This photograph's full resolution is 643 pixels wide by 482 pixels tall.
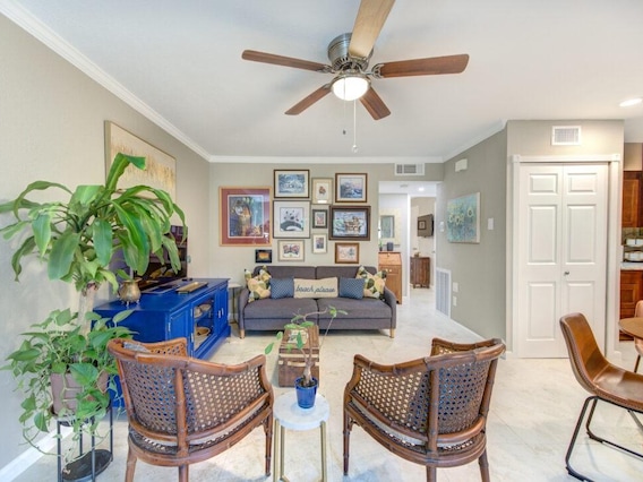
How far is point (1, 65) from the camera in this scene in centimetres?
133

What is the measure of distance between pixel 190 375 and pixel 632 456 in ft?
8.30

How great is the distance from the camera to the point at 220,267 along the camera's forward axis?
165 inches

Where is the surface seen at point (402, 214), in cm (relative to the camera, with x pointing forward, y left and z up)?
(656, -186, 62)

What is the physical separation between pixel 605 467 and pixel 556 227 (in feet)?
7.07

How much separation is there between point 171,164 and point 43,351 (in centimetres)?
222

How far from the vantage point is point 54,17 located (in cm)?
146

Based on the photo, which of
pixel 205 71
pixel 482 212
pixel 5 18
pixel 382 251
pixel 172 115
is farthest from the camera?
pixel 382 251

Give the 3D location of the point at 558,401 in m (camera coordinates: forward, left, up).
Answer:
(2.31, -1.88, -1.28)

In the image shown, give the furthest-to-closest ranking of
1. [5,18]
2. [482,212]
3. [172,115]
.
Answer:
[482,212] → [172,115] → [5,18]

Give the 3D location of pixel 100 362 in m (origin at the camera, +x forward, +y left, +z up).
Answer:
(1.28, 1.07, -0.59)

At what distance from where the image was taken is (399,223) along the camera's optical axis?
259 inches

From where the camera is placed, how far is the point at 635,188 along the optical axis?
3653 millimetres

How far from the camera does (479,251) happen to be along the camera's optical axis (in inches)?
139

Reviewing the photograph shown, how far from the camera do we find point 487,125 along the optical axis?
313 centimetres

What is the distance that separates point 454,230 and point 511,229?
103 cm

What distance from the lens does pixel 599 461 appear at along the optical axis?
66.9 inches

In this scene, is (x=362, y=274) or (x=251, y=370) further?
(x=362, y=274)

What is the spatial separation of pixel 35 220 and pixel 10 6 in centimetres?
124

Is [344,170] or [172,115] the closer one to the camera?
[172,115]

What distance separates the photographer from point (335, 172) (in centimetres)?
431

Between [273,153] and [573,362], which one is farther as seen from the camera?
[273,153]

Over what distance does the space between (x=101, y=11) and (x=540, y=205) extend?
154 inches
